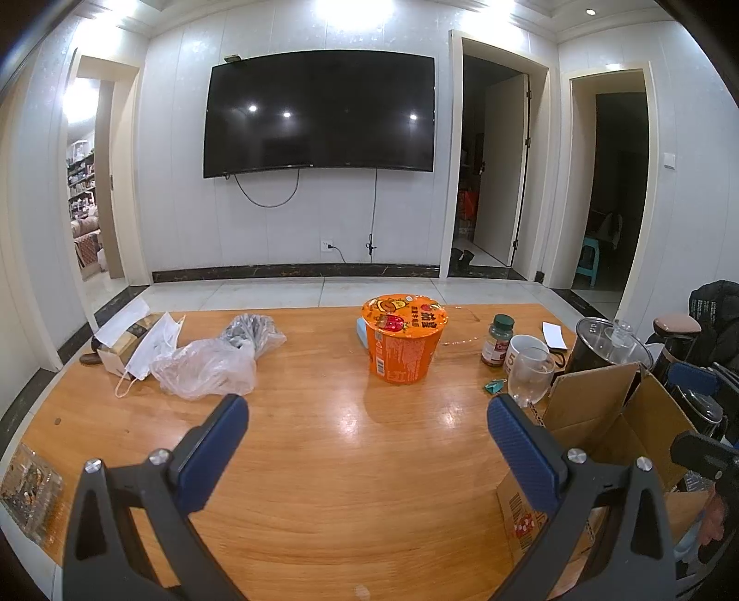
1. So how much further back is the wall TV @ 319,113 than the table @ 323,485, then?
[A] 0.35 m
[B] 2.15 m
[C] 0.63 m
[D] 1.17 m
[D]
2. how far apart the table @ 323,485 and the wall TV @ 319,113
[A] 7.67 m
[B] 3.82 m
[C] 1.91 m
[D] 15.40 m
[C]
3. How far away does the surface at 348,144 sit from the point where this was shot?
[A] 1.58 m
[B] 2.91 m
[A]
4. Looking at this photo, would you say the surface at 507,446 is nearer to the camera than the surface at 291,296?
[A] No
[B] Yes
[B]
